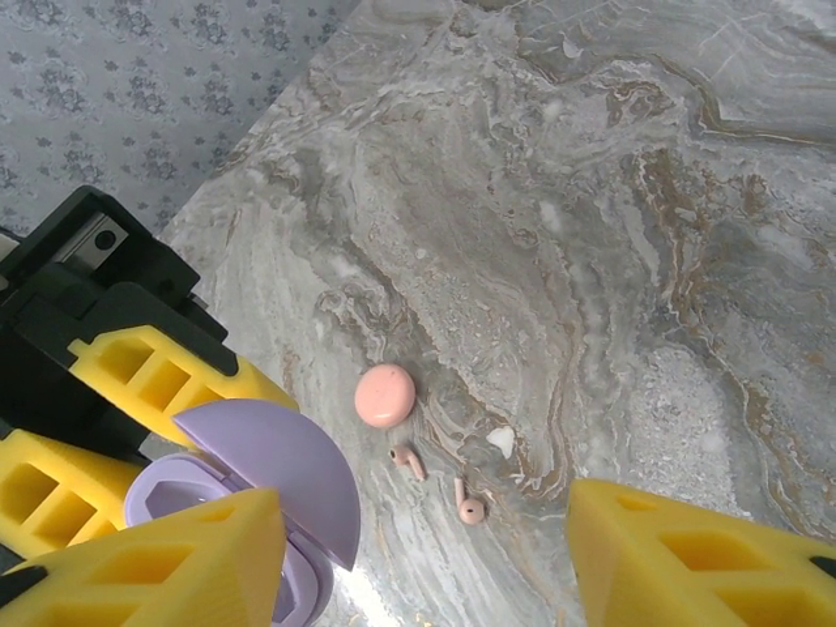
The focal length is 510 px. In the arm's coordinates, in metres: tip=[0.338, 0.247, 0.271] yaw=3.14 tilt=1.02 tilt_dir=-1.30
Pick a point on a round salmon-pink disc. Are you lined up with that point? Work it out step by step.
Round salmon-pink disc: pixel (385, 396)
Going straight down, the gripper lands at: (601, 562)
Offset right in the picture ≈ -0.133 m
Offset up in the picture ≈ 0.115 m
Picture right, in the arm's axes = (cos(yaw), sin(yaw)) = (cos(3.14), sin(3.14)) = (-1.000, 0.002)
Picture up, in the arm's axes = (-sin(yaw), cos(yaw)) = (-0.002, -1.000)
Move = offset right · picture right + offset up · picture up = -0.133 · (-1.000, 0.002) + 0.115 · (-0.002, -1.000) = (0.133, -0.115) m
New position = tip + move = (0.338, 0.247) + (0.133, -0.115) = (0.471, 0.132) m
Length of the move = √(0.133² + (-0.115)²) = 0.176 m
Lined up (within 0.02 m)? 0.176 ≥ 0.02, so no
